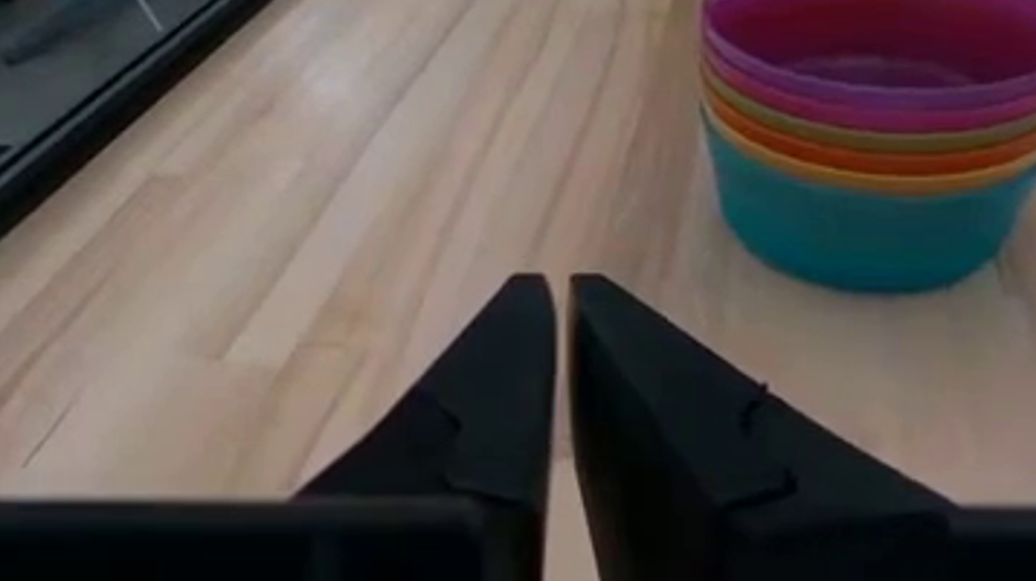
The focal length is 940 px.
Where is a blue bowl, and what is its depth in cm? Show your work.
Pixel: (866, 242)
Edge pixels: (721, 202), (1013, 224)
Apparent size = √((1013 − 721)² + (224 − 202)²) = 293 px
True size ≈ 9.4 cm
Depth = focal length × true size ÷ apparent size = 940 × 9.4 ÷ 293 = 30.2 cm
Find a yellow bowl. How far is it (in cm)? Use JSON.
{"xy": [967, 181], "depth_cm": 27.9}
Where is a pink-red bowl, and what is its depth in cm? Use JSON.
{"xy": [872, 27], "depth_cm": 35.7}
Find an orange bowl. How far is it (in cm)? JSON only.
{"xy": [787, 143], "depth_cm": 29.3}
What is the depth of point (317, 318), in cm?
33.3
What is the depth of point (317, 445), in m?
0.283
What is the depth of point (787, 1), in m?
0.353
